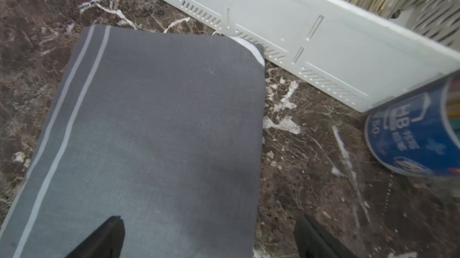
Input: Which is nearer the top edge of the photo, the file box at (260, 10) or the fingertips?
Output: The file box at (260, 10) is nearer the top of the photo than the fingertips.
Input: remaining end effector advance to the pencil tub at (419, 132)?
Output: Looks like 5.3 cm.
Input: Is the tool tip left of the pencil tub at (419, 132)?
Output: Yes.
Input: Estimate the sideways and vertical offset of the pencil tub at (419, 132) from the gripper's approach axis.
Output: The gripper should go 14.9 cm to the right and 2.2 cm up.
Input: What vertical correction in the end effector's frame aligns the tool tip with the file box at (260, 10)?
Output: The up/down move of the end effector in its own frame that lines it up with the file box at (260, 10) is 9.5 cm up.
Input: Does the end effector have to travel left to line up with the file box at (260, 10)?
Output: No.
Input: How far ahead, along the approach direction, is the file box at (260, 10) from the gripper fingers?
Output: Approximately 12.7 cm.
